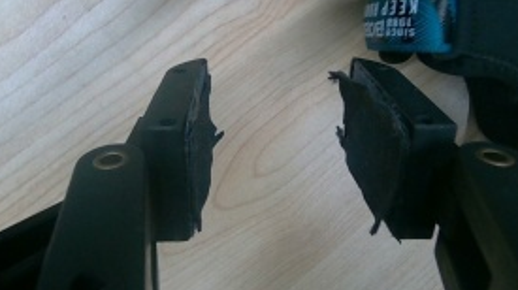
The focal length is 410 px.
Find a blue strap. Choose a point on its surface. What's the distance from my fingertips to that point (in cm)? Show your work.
Where the fingertips would meet: pixel (270, 86), depth ~ 10.8 cm
Blue strap: pixel (411, 14), depth ~ 12.4 cm
Ahead = object depth - fingertip depth = 12.4 - 10.8 = 1.6 cm
Right of the fingertips ~ 4.4 cm
Down from the fingertips ~ -2.3 cm
Distance = sqrt(ahead**2 + right**2 + down**2) = sqrt(1.6**2 + 4.4**2 + (-2.3)**2) = 5.2 cm
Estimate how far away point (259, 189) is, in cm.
17.4
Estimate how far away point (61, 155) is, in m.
0.173
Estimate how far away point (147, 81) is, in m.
0.176
